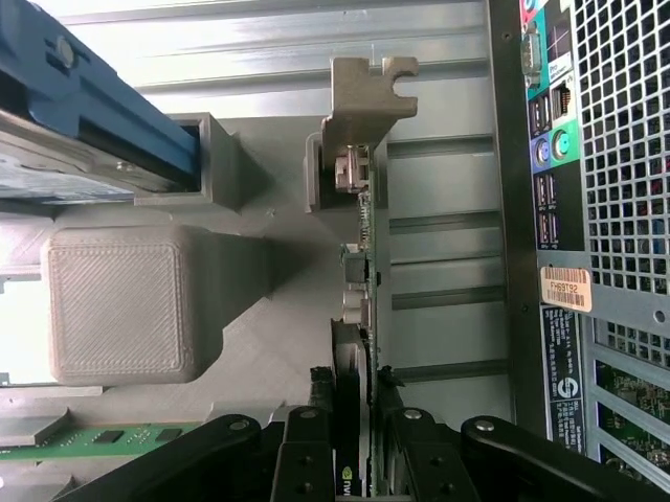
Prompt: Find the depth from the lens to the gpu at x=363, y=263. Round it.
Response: 14 centimeters

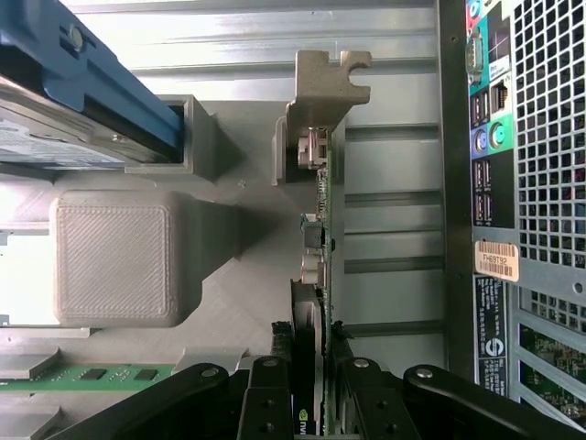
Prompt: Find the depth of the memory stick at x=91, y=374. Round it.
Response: 20 centimeters

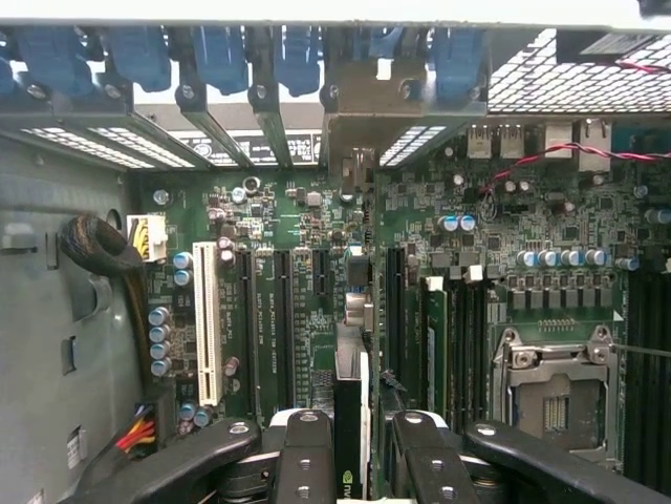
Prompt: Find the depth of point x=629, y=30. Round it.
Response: 8 centimeters

